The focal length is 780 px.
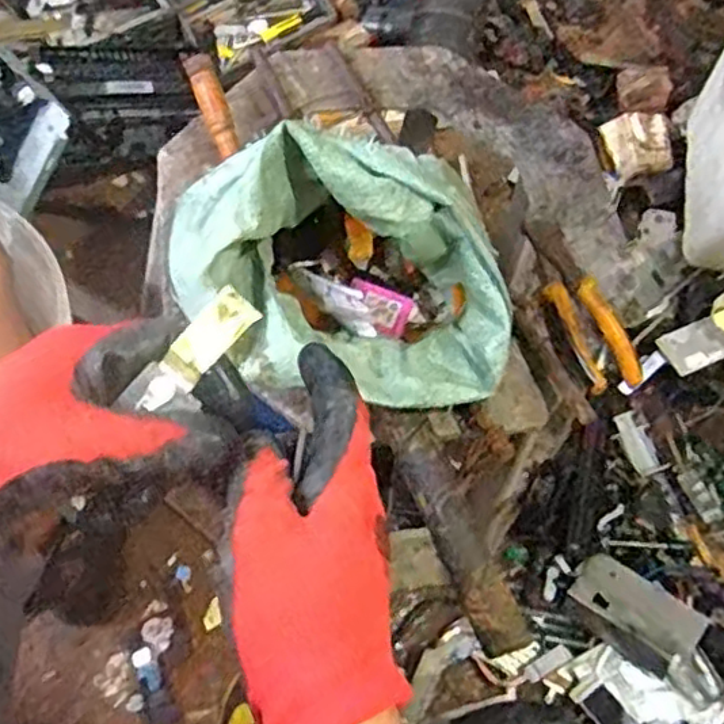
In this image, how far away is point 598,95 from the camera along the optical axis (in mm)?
1181

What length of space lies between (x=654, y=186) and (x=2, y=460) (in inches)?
40.22

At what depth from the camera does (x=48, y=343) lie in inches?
12.87

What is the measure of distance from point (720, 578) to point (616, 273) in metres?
0.422

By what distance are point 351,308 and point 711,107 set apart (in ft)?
2.391

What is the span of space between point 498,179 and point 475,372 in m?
0.617

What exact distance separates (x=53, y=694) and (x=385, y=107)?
26.77 inches

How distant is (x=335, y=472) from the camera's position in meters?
0.325

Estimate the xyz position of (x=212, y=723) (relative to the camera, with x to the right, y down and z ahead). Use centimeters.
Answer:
(-15.1, 35.8, 79.4)

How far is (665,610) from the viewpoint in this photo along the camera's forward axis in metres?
0.834

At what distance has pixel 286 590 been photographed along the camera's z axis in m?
0.295

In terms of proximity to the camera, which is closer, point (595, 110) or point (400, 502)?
point (400, 502)

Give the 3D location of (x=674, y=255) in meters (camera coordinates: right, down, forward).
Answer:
(0.415, -0.144, 1.065)

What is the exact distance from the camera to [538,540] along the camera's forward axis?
0.899m

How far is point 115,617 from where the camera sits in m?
0.838

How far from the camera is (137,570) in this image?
33.50 inches

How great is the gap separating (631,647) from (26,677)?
0.622 meters

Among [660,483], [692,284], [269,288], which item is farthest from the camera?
[692,284]

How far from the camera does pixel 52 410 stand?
309 millimetres

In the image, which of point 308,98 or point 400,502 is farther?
point 400,502

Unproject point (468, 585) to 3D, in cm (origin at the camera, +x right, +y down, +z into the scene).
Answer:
(6.6, 14.0, 50.9)

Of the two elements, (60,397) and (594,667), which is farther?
(594,667)

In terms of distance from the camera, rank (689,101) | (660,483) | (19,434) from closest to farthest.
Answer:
(19,434) → (660,483) → (689,101)
